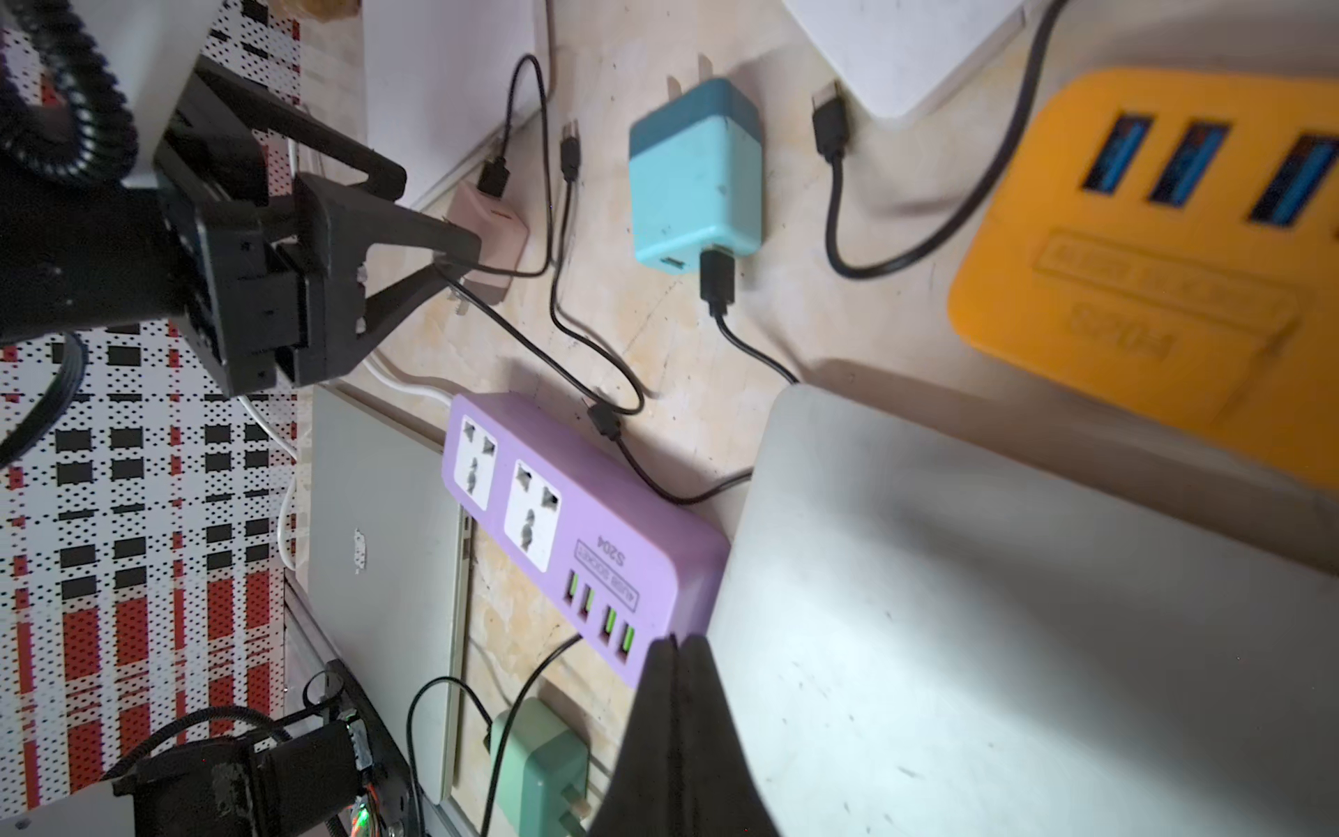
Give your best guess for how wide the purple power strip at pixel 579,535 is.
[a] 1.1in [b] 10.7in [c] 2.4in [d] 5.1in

[c] 2.4in

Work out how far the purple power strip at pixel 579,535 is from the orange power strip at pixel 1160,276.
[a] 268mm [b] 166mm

[b] 166mm

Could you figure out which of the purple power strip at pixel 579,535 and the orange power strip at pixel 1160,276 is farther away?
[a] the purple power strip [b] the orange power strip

[a] the purple power strip

